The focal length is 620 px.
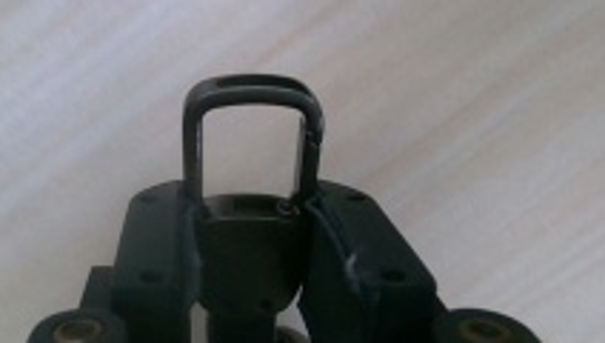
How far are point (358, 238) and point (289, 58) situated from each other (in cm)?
10.2

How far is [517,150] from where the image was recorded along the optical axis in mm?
201

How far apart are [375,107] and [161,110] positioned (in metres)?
0.062

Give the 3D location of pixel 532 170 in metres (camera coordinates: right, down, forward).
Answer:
(0.068, 0.000, 0.202)

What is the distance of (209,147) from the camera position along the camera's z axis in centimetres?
17.5

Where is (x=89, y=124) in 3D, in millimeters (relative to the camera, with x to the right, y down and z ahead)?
(-59, -13, 166)

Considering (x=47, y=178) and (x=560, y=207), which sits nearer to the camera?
(x=47, y=178)

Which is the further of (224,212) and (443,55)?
(443,55)

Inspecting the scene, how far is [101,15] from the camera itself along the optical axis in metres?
0.166

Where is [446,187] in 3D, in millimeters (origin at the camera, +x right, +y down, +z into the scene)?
(42, 5, 195)

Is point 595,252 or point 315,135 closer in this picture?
point 315,135

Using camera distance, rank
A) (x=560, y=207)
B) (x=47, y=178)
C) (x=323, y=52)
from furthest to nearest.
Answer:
(x=560, y=207) → (x=323, y=52) → (x=47, y=178)

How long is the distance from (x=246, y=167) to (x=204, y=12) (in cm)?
4.5

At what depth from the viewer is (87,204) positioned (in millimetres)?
166

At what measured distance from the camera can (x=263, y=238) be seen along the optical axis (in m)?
0.099

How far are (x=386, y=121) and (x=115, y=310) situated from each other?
13.0 cm

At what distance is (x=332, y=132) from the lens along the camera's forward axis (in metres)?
0.185

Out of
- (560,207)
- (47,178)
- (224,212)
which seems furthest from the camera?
(560,207)

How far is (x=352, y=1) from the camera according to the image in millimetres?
185

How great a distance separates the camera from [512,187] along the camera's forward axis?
0.201 m

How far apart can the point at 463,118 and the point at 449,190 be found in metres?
0.022

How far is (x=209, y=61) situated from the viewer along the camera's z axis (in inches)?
6.87

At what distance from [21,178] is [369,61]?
0.345ft
